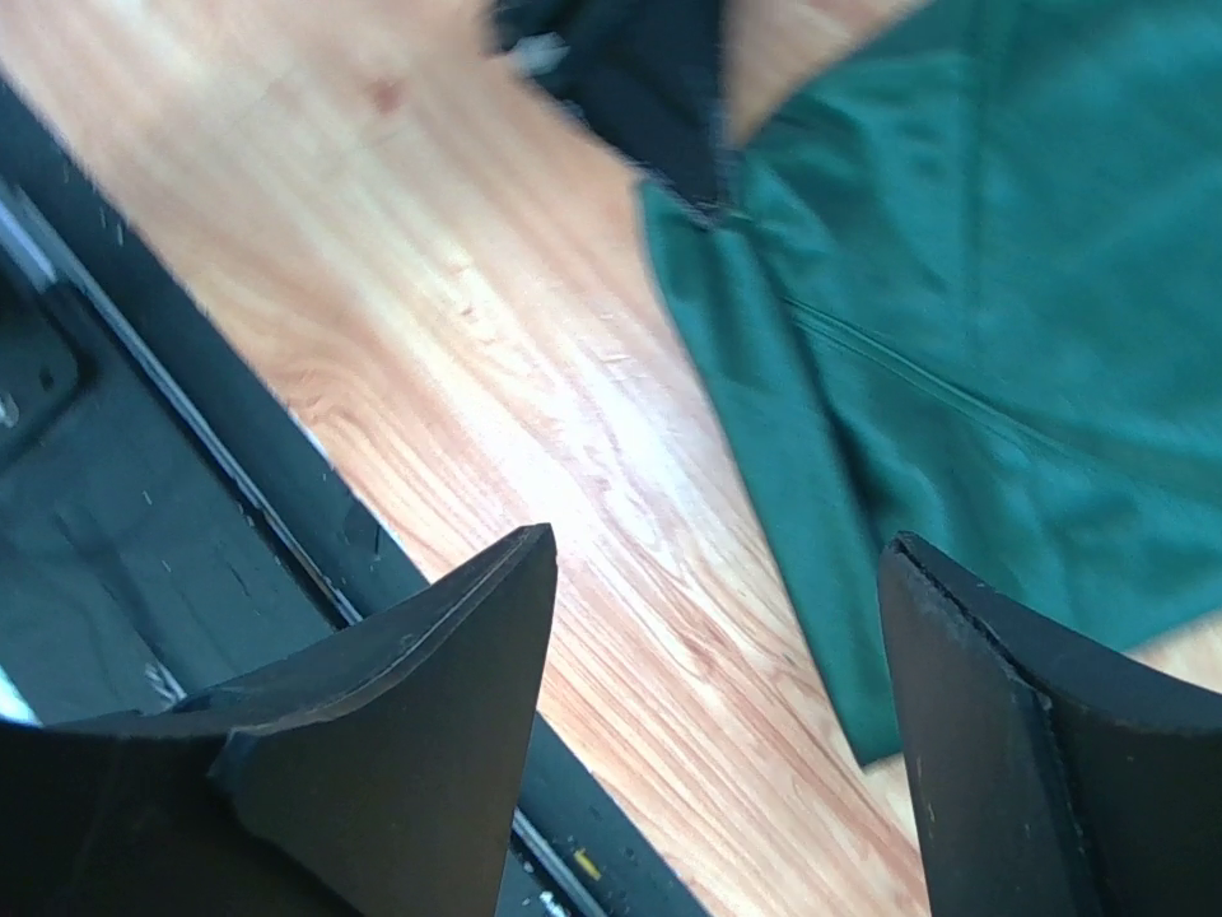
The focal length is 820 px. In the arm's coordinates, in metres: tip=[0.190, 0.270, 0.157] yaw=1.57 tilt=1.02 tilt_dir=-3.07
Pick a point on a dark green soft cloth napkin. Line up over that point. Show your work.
Dark green soft cloth napkin: pixel (1097, 325)
Spot straight below the gripper: (769, 559)
Error right in the image ~ 0.115 m
Error up in the image ~ 0.078 m
Image right, in the arm's axes = (cos(yaw), sin(yaw)) = (cos(1.57), sin(1.57)) = (0.001, 1.000)
Image up, in the arm's axes = (-sin(yaw), cos(yaw)) = (-1.000, 0.001)
Move = error right * image right + error up * image up = 0.115 * (0.001, 1.000) + 0.078 * (-1.000, 0.001) = (-0.078, 0.115) m
Goal = tip + move = (0.190, 0.270) + (-0.078, 0.115) = (0.112, 0.385) m
Length of the move = sqrt((-0.078)**2 + 0.115**2) = 0.139 m
Lined up before moving (within 0.02 m)? 0.139 >= 0.02, so no
